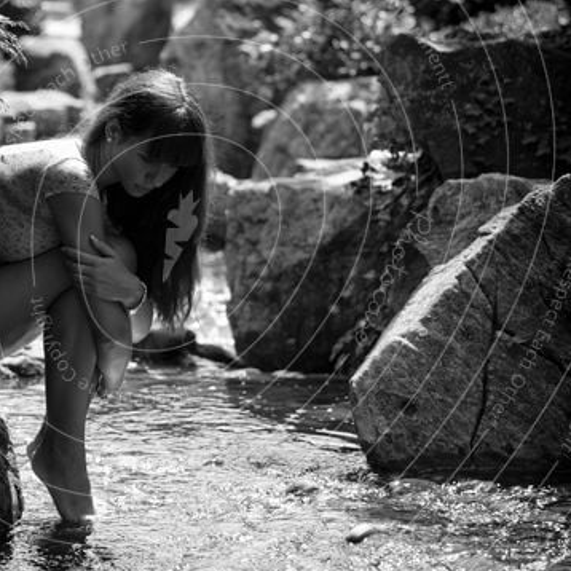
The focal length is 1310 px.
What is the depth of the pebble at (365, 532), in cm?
432.2
